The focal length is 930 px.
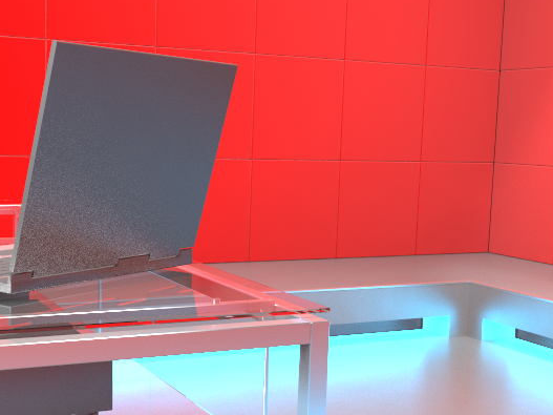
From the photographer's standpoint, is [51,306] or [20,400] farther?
[20,400]

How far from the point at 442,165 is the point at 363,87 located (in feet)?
2.13

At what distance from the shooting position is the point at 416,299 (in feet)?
13.3

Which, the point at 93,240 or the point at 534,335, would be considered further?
the point at 534,335

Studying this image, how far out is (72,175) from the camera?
1063 millimetres

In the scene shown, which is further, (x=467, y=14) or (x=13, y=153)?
(x=467, y=14)

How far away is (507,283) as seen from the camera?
4163 mm

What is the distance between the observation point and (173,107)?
118cm

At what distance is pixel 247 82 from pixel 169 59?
11.0ft

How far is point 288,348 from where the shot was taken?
3.83 m

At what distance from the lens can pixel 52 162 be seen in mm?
1029

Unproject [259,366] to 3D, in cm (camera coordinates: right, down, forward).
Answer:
(-6, 60, 352)

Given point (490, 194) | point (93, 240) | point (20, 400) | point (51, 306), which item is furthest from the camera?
point (490, 194)

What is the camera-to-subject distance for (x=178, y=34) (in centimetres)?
428

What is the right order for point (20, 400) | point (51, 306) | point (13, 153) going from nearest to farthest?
point (51, 306)
point (20, 400)
point (13, 153)

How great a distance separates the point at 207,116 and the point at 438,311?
303 cm

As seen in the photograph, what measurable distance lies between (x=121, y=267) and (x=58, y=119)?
249mm

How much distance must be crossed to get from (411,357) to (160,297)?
2.80 meters

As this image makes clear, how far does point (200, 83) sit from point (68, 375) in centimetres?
43

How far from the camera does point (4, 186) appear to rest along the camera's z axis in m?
3.96

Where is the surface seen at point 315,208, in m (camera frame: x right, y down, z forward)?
(0.19, 0.01, 4.70)

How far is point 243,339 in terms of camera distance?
1.01 meters

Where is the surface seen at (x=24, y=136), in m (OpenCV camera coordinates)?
(-1.08, -0.31, 3.99)
